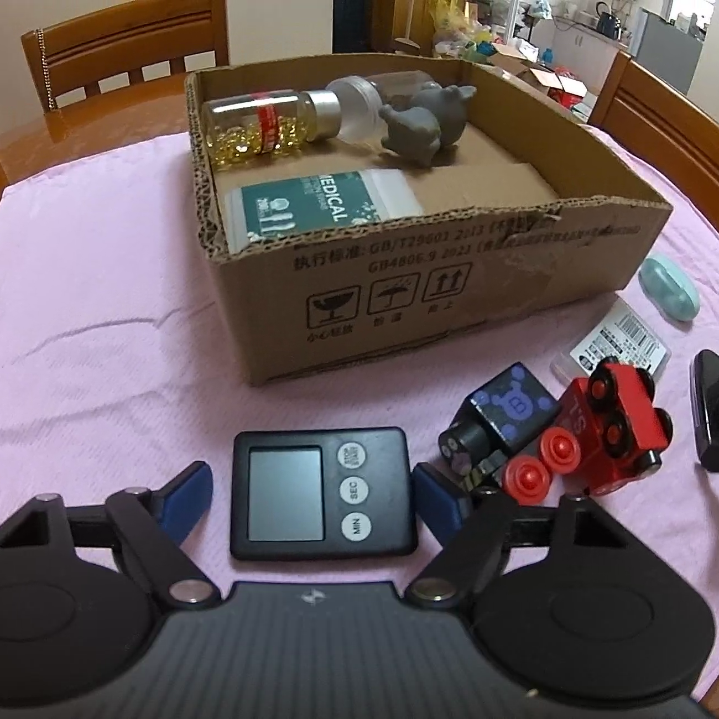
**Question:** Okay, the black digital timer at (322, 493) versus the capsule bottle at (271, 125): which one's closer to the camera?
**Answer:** the black digital timer

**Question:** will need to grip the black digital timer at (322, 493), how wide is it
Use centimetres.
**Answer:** 6.4 centimetres

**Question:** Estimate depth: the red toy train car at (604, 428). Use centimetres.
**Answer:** 12.9 centimetres

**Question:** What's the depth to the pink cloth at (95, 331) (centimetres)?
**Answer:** 19.6 centimetres

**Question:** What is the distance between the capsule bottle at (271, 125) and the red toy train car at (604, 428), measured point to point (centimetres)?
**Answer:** 25.4 centimetres

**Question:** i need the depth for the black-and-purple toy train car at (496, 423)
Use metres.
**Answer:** 0.140 metres

